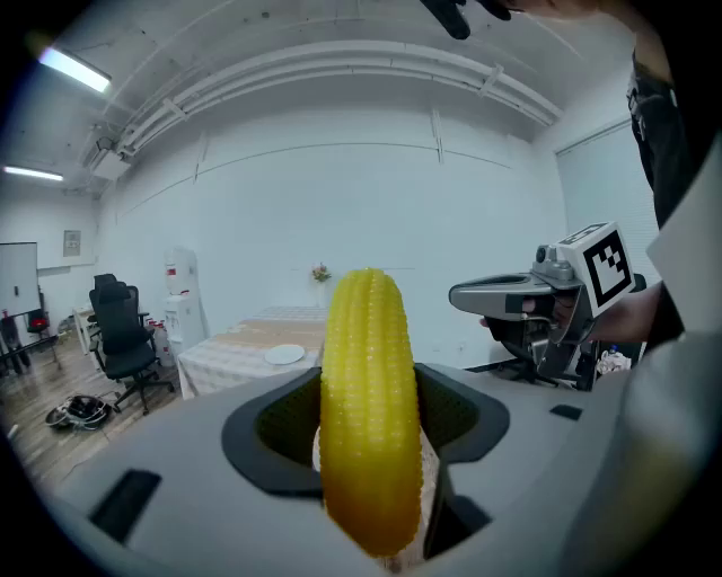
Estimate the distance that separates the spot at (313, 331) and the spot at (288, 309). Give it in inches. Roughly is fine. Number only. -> 21
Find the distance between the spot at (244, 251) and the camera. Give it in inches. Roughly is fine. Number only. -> 53
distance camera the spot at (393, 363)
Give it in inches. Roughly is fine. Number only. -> 4
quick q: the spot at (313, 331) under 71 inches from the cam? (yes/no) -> yes
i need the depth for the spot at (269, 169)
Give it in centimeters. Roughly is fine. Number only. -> 125
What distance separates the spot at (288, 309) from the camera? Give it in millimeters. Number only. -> 1292
